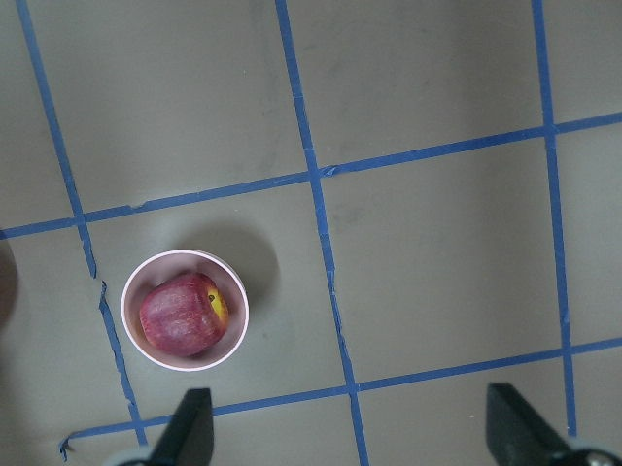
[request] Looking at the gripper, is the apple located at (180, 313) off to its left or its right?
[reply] Left.
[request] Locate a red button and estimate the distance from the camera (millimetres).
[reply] Not in frame.
